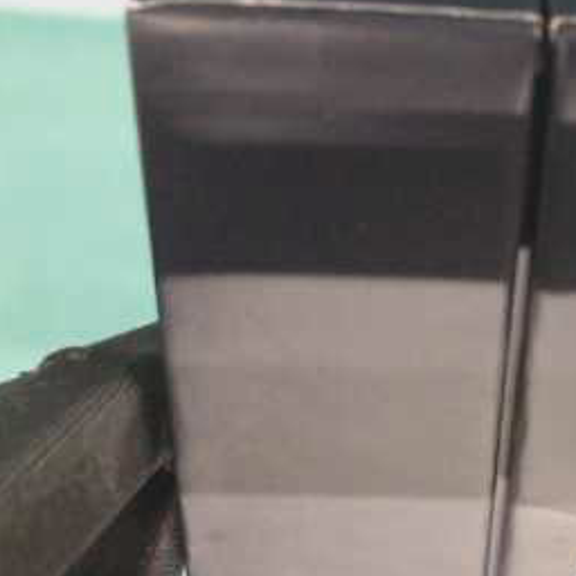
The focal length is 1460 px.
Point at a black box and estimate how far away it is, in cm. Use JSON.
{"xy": [338, 5], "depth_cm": 9.5}
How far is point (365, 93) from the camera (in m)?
0.10
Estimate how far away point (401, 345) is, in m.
0.12
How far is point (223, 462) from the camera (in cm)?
12.5
